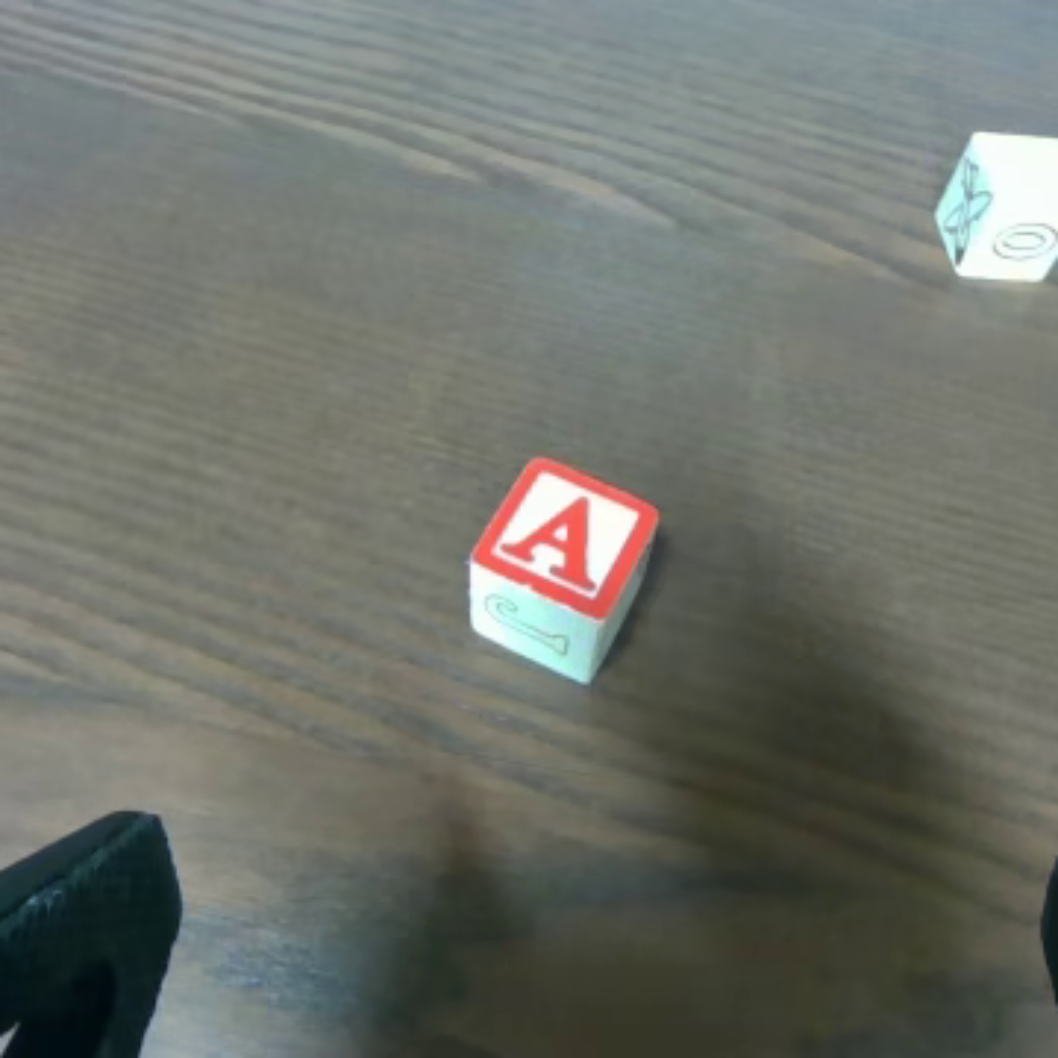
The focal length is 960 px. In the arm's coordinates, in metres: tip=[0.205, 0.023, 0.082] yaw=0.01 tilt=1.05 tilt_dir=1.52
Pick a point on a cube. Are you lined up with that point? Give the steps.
Cube: at (559, 556)
Spot straight below the gripper: (540, 1000)
Gap right in the picture ≈ -0.002 m
Gap up in the picture ≈ 0.074 m
Picture right, in the arm's axes = (cos(yaw), sin(yaw)) = (cos(0.01), sin(0.01)) = (1.000, 0.010)
Picture up, in the arm's axes = (-sin(yaw), cos(yaw)) = (-0.010, 1.000)
Move = gap right · picture right + gap up · picture up = -0.002 · (1.000, 0.010) + 0.074 · (-0.010, 1.000) = (-0.003, 0.074) m
Goal = tip + move = (0.205, 0.023) + (-0.003, 0.074) = (0.202, 0.097) m
Distance to move = √((-0.003)² + 0.074²) = 0.074 m
Lined up (within 0.02 m)? 0.074 ≥ 0.02, so no
